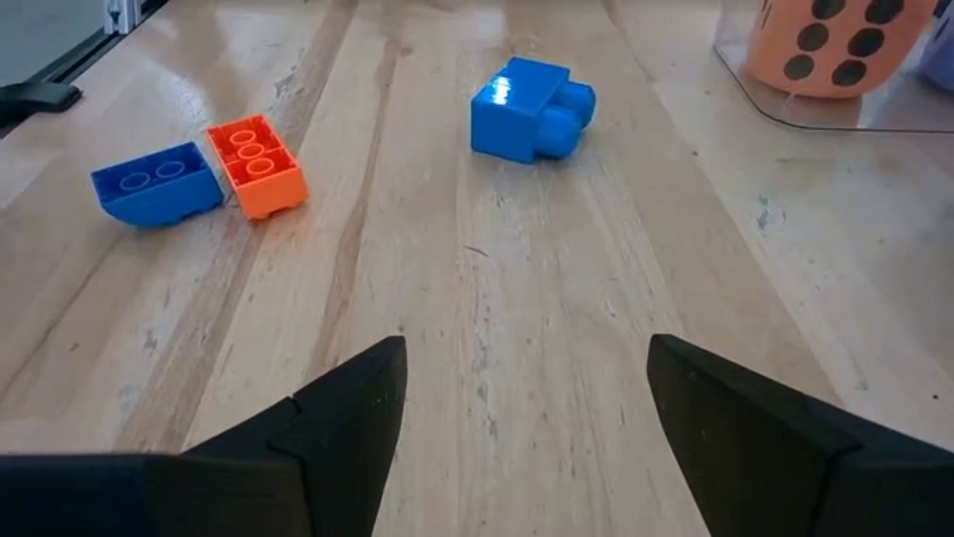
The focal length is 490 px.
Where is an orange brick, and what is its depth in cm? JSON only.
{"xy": [263, 170], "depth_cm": 24.5}
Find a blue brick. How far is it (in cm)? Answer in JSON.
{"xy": [157, 188], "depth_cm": 22.3}
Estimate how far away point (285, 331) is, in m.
0.196
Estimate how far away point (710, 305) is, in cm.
20.7
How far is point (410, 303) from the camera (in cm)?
20.7
